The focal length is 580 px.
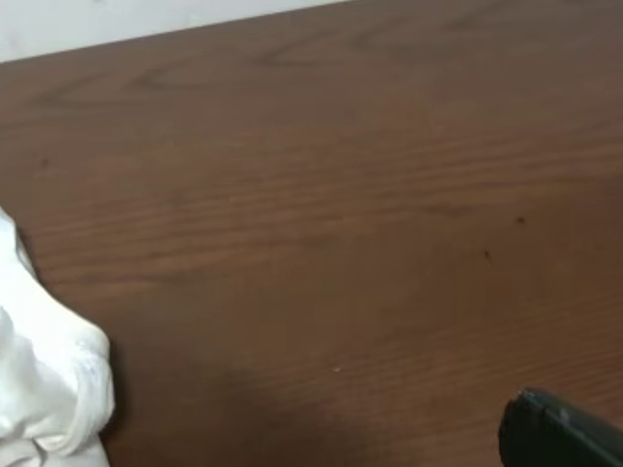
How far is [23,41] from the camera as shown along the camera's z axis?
53.4 cm

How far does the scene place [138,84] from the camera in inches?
19.60

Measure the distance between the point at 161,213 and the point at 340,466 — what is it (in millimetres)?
196

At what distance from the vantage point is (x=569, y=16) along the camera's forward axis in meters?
0.585

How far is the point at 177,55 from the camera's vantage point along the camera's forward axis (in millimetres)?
536

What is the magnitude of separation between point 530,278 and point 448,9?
0.376m

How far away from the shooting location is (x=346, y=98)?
0.475 metres

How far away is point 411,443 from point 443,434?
0.048 ft

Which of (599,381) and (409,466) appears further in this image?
(599,381)

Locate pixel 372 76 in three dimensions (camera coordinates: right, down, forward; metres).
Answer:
(0.050, -0.134, 0.500)

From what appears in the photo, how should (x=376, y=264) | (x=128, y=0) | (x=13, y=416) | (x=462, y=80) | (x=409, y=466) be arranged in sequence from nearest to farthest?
(x=13, y=416) < (x=409, y=466) < (x=376, y=264) < (x=462, y=80) < (x=128, y=0)

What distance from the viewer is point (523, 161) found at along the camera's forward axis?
0.409 metres

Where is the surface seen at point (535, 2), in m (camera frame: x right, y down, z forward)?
(0.226, -0.237, 0.614)

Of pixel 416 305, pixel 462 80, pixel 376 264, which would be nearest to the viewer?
pixel 416 305

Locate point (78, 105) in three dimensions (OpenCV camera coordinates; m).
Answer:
(-0.200, -0.110, 0.469)

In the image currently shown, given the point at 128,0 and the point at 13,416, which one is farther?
the point at 128,0

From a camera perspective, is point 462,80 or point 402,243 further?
point 462,80

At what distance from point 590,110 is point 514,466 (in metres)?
0.419

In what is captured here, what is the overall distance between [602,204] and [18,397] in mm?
343

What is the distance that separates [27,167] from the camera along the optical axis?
403mm

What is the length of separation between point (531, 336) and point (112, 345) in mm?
210

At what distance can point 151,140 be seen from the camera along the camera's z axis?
429 mm

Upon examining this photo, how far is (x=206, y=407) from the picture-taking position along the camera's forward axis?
26.4 centimetres
